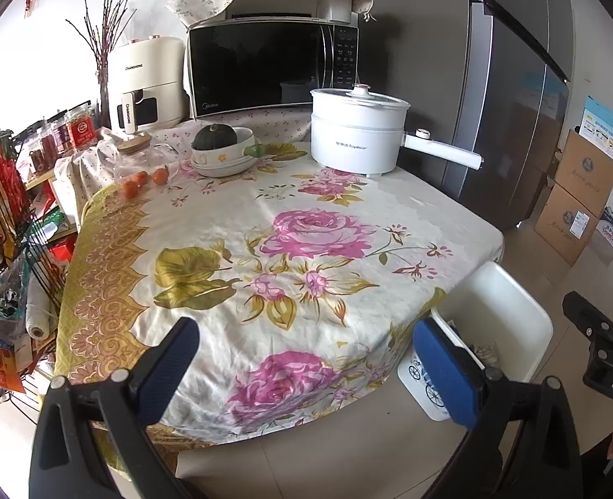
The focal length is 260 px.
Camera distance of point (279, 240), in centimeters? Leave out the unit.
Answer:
38.6
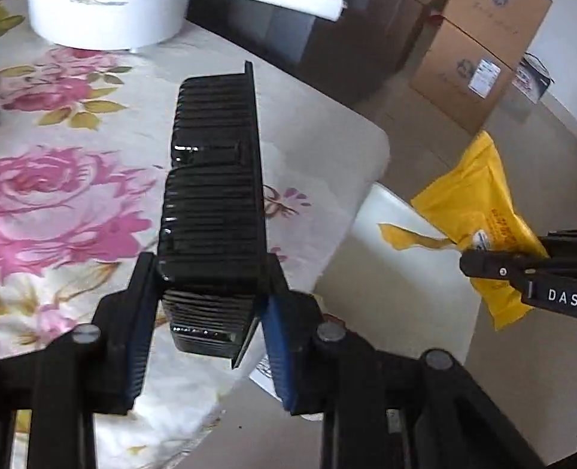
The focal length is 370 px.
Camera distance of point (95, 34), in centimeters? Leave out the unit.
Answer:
31.7
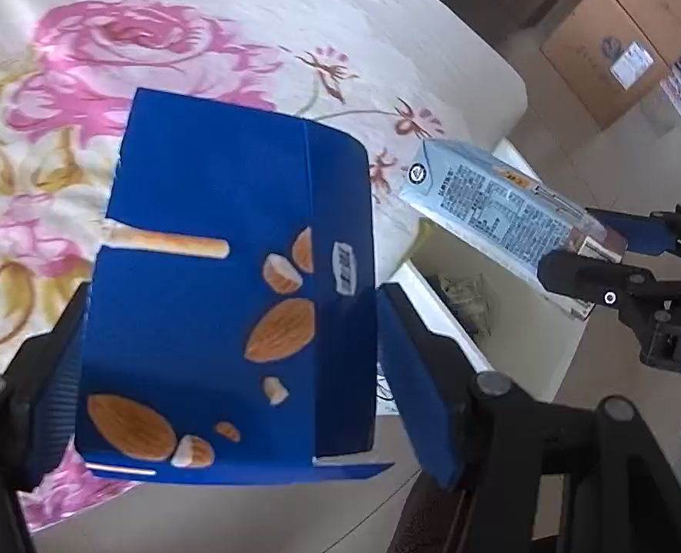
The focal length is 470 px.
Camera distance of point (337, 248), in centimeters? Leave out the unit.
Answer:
11.1
